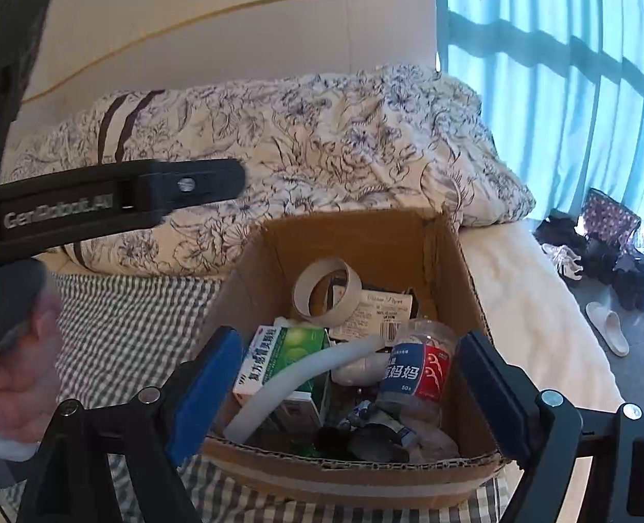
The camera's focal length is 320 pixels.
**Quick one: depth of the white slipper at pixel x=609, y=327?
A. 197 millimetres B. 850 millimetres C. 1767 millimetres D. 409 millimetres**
B.

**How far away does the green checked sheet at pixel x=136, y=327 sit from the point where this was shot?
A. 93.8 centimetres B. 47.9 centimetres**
B.

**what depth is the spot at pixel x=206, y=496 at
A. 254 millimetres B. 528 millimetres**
A.

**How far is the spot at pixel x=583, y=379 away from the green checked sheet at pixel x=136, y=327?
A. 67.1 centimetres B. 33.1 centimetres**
A.

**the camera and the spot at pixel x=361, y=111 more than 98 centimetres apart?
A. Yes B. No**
B.

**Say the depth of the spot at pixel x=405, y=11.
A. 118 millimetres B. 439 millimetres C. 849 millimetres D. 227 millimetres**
C.

